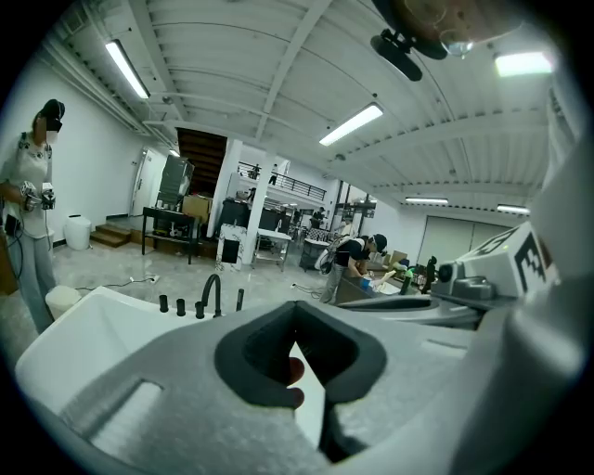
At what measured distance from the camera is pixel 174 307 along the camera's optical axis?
3.862 feet

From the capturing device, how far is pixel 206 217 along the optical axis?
266.2 cm

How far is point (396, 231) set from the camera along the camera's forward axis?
5455 mm

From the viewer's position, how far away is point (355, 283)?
3.791 feet

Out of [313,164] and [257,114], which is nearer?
[257,114]

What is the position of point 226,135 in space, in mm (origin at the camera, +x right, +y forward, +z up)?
(-1479, 2536, 2213)

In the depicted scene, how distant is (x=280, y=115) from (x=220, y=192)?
83.36 inches

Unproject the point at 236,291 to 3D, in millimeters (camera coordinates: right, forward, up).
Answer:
(-858, 1917, -814)

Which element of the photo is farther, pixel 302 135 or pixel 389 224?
pixel 389 224

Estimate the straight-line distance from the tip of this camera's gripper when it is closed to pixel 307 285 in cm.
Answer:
284.4

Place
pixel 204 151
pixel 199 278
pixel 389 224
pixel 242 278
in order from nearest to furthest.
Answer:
1. pixel 199 278
2. pixel 242 278
3. pixel 204 151
4. pixel 389 224

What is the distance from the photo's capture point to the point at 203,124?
214.8 centimetres

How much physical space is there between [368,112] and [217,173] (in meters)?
4.239

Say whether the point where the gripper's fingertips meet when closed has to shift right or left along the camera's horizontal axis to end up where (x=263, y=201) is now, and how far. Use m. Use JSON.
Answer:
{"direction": "left", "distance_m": 0.699}

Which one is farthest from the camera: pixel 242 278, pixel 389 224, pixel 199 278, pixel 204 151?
pixel 389 224

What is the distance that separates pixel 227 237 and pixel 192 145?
2937mm

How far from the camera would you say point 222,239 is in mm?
2318

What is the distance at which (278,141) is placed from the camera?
291.6 cm

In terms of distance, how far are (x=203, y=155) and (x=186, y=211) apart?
1940mm

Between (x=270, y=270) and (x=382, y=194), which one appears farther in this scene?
(x=382, y=194)

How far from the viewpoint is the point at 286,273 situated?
10.229 feet

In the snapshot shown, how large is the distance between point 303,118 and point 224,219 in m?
2.674

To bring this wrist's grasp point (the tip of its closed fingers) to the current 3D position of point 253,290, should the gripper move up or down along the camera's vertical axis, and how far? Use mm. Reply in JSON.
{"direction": "down", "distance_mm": 798}

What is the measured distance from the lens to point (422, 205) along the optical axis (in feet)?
14.685

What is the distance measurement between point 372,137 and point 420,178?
72.97 inches

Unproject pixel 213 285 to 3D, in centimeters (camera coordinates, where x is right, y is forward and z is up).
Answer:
(-119.9, 187.9, -72.7)

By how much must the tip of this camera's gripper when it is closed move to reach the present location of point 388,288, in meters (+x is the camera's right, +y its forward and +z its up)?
(0.955, 1.138, -0.476)
